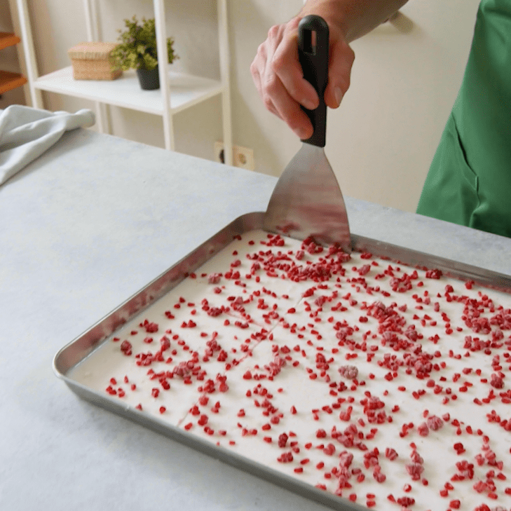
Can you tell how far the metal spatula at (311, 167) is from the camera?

965 mm

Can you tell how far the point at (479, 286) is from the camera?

943 mm

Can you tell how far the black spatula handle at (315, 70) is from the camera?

925 mm

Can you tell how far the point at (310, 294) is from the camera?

929 mm

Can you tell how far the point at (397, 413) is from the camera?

832 mm

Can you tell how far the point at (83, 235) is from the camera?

995 mm

